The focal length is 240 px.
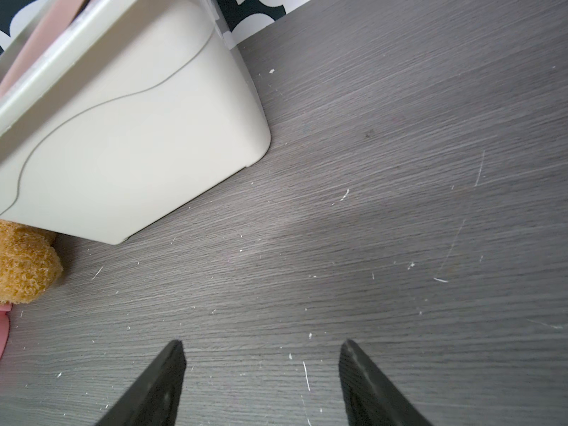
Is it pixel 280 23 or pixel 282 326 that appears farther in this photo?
pixel 280 23

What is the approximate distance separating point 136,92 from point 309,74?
0.693ft

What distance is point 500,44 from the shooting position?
0.215m

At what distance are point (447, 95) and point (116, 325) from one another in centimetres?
40.8

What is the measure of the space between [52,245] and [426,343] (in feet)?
1.831

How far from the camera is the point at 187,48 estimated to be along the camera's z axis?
15.1cm

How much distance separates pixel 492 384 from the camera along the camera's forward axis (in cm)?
13.8

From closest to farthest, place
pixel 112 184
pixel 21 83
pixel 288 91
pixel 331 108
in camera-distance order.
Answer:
pixel 21 83, pixel 112 184, pixel 331 108, pixel 288 91

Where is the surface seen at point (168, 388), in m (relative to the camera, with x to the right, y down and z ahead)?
(-0.036, 0.051, 0.071)

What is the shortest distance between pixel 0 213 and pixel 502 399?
391mm

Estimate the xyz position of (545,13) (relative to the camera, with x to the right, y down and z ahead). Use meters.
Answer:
(0.210, -0.151, 0.210)

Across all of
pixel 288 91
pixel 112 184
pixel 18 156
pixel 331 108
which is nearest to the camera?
pixel 18 156

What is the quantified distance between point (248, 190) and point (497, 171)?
20.8 cm

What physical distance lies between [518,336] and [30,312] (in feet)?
1.942

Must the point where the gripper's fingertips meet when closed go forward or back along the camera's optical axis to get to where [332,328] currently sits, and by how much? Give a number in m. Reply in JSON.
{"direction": "forward", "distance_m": 0.084}

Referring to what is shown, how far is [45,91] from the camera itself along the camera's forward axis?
0.131 metres

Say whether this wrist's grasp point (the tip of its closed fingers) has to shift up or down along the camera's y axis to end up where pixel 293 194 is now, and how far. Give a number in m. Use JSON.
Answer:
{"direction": "up", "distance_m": 0.069}

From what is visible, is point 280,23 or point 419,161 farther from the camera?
point 280,23

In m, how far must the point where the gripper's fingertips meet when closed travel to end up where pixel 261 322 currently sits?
0.114

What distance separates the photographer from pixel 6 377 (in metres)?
0.325

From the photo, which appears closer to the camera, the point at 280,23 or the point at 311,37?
the point at 311,37

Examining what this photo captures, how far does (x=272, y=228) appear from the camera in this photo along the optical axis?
0.766ft

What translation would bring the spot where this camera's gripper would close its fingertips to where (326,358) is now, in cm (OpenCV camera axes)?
(3.6, 4.6, 7.8)

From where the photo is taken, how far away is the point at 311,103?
10.96 inches

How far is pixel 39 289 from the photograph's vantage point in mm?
301

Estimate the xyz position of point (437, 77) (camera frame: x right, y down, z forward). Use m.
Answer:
(0.137, -0.114, 0.227)

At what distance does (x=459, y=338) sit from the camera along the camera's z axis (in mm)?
151
